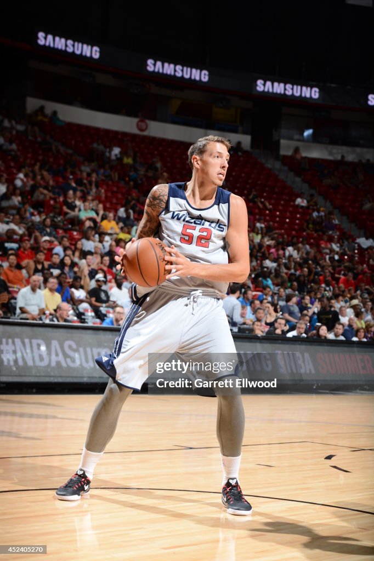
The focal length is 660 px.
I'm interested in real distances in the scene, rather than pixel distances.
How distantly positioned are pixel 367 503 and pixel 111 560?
1.83 m

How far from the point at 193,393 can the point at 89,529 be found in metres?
9.26

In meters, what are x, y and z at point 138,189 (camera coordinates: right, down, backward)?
(-1.48, -2.77, -20.16)

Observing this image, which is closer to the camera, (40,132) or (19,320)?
(19,320)

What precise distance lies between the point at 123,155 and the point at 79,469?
18.6 meters

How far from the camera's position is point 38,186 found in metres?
16.3

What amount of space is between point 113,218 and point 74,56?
6.85 metres

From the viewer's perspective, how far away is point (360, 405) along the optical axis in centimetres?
1095

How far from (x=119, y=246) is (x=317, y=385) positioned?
16.1ft

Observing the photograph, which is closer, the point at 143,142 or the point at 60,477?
the point at 60,477

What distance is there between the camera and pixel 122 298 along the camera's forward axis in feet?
39.2

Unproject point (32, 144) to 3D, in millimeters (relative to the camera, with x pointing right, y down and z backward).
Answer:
(-4551, -4018, -19484)

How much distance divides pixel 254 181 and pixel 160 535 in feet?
69.4

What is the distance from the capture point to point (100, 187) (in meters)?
18.9

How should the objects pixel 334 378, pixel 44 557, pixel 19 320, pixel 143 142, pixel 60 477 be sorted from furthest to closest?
pixel 143 142 → pixel 334 378 → pixel 19 320 → pixel 60 477 → pixel 44 557

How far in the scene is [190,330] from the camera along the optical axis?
3756 mm

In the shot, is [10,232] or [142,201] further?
[142,201]

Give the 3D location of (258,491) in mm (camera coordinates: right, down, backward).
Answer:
(456, 1345, -4215)

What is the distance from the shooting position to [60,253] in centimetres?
1297

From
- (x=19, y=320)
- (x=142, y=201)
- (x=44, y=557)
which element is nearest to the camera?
(x=44, y=557)

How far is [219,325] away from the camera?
3797 millimetres

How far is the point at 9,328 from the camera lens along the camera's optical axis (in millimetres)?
9750

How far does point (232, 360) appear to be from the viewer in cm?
371
